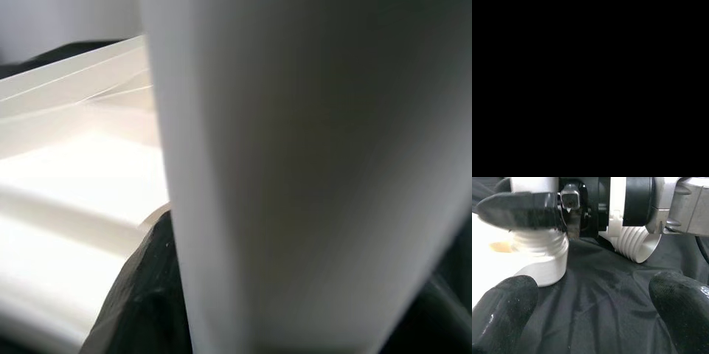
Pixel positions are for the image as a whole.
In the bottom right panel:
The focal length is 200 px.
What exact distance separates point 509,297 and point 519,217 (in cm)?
6.3

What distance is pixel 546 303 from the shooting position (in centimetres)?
15.8

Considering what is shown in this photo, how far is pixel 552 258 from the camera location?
0.156 m

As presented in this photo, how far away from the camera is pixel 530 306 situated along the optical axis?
8.8 centimetres

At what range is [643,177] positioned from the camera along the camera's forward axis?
0.416ft

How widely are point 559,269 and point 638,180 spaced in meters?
0.089

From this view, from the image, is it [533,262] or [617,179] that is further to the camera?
[533,262]

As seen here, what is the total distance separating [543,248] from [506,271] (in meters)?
0.032

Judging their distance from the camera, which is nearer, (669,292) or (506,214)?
(669,292)

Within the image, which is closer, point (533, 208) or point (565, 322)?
point (533, 208)

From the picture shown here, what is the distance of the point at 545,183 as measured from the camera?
0.118 meters

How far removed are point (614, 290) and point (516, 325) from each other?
0.120m

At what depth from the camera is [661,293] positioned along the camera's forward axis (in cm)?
9.0

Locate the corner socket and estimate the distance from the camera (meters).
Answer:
(543, 271), 0.159 meters

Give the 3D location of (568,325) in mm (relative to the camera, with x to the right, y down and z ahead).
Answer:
(-16, 44, 145)

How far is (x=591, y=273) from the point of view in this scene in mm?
193

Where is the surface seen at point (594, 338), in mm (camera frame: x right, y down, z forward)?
(3, 52, 143)

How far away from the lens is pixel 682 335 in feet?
0.245
